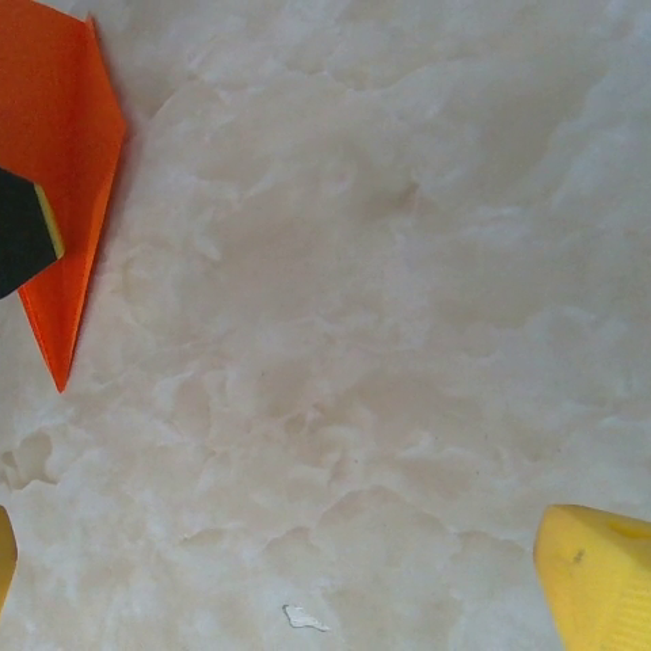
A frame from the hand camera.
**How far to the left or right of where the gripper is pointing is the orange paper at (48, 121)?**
5 in to the left

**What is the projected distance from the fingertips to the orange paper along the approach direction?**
about 9 in

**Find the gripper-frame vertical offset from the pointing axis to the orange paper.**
2 in up

